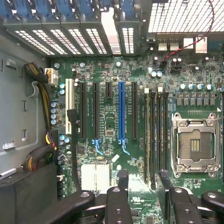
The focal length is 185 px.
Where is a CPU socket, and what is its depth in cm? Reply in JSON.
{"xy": [195, 145], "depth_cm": 28.9}
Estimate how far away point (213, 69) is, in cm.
29.1
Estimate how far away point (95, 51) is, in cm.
27.4
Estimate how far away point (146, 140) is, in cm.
29.0
